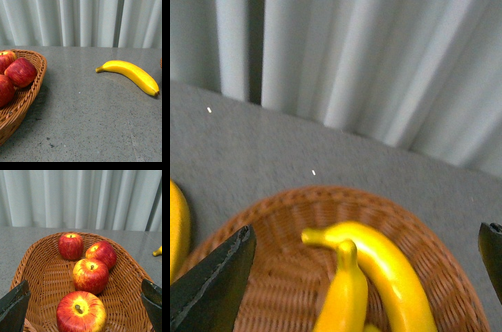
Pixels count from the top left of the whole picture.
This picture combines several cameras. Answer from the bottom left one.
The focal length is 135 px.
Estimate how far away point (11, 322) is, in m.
0.073
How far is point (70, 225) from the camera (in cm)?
68.1
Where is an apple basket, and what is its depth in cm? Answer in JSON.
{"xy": [47, 278], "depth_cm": 31.7}
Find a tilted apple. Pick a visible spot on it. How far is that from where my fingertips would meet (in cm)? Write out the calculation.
Where the fingertips would meet: at (82, 281), depth ≈ 10.2 cm
Tilted apple: at (101, 253), depth ≈ 29.1 cm
Forward = object depth - fingertip depth = 29.1 - 10.2 = 18.9 cm
Right of the fingertips ≈ 5.9 cm
Down from the fingertips ≈ -2.0 cm
Total distance = √(forward² + right² + down²) = √(18.9² + 5.9² + (-2.0)²) = 19.9 cm
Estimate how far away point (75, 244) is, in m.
0.342
